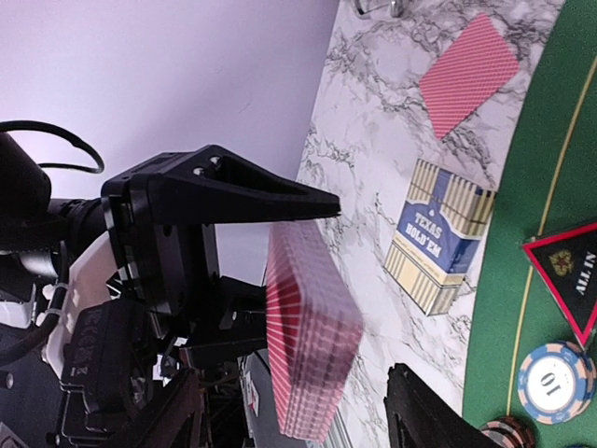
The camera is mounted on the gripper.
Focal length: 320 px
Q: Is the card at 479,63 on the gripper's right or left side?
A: right
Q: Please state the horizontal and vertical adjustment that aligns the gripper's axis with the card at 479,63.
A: right 12.9 cm, up 10.8 cm
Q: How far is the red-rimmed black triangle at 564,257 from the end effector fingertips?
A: 13.1 cm
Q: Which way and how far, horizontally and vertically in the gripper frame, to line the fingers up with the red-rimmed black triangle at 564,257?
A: right 12.5 cm, up 2.5 cm
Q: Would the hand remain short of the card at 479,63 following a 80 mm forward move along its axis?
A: yes
